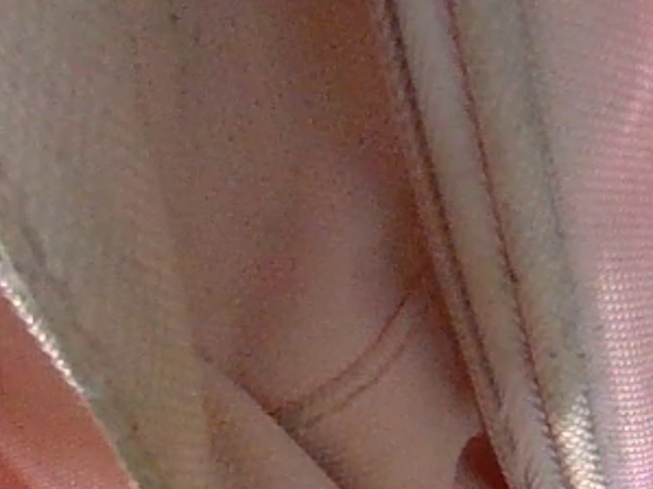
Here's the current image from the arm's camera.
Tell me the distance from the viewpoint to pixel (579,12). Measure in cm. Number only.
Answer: 7.7
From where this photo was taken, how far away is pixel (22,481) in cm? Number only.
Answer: 10.0
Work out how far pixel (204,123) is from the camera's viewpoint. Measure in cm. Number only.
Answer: 8.7
